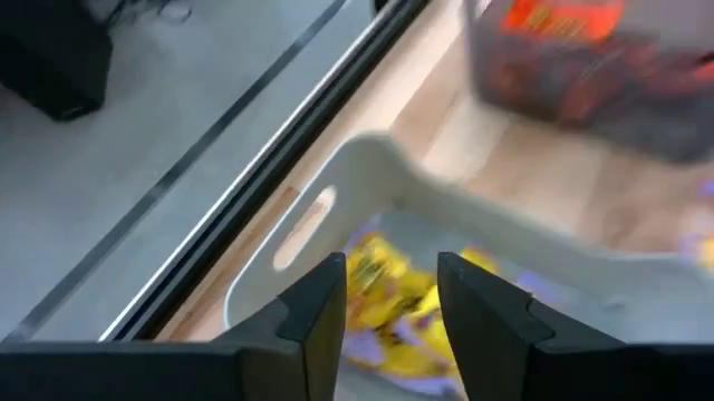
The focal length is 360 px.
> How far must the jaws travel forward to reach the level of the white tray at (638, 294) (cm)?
Roughly 5.4 cm.
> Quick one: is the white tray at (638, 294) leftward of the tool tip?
No.
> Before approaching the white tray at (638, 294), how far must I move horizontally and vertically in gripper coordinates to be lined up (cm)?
Right by 12.7 cm / down by 4.7 cm.
